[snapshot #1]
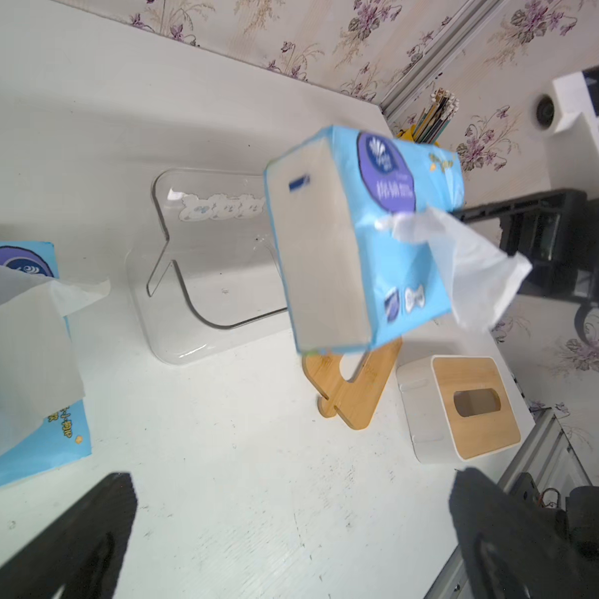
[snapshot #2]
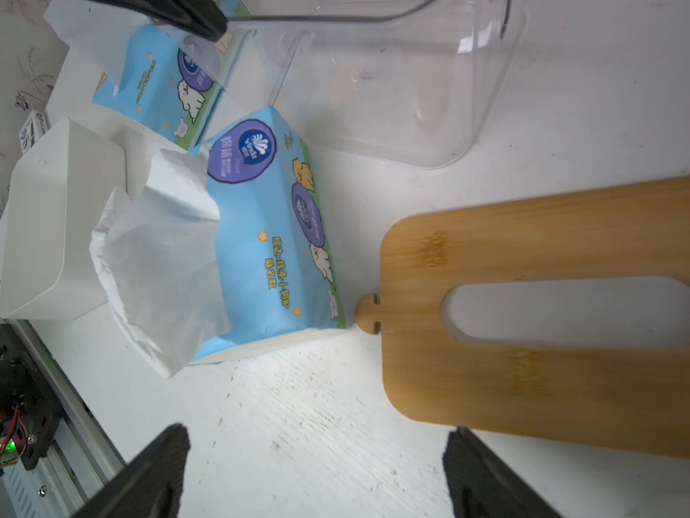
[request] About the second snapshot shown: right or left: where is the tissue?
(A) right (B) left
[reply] (B)
